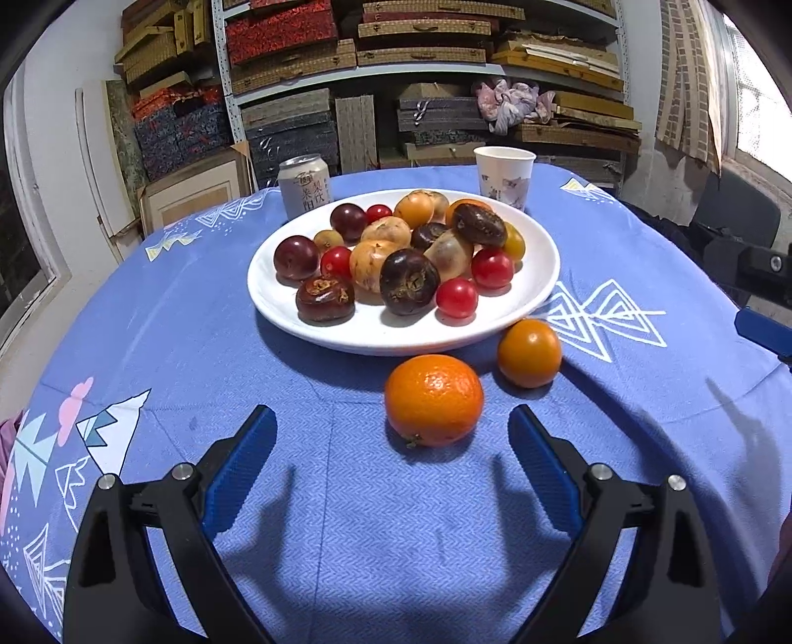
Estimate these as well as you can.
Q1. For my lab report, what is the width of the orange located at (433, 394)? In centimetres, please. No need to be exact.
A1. Approx. 4 cm.

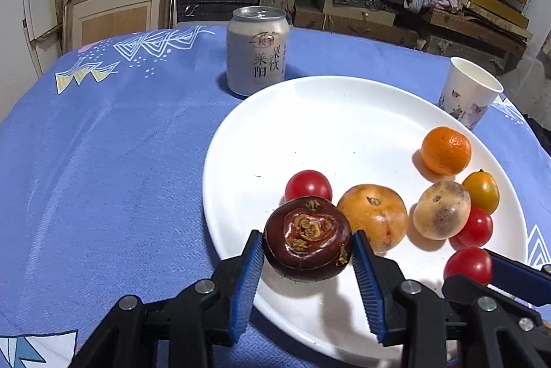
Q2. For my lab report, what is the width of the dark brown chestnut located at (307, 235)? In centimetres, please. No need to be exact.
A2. Approx. 4 cm.

